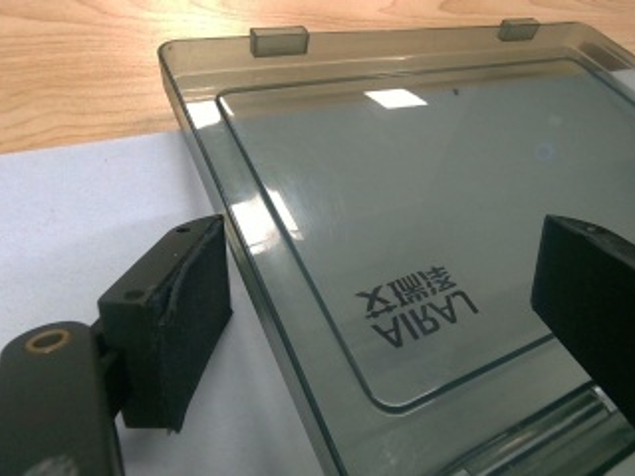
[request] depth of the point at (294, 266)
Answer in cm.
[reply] ~9.7 cm
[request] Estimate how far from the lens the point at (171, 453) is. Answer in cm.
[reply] ~8.8 cm
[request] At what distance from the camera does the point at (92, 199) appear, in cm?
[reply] ~10.9 cm
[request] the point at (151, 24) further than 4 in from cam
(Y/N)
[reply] Y
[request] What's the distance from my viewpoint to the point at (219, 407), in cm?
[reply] ~9.4 cm
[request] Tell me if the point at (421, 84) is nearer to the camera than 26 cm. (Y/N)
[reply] Y
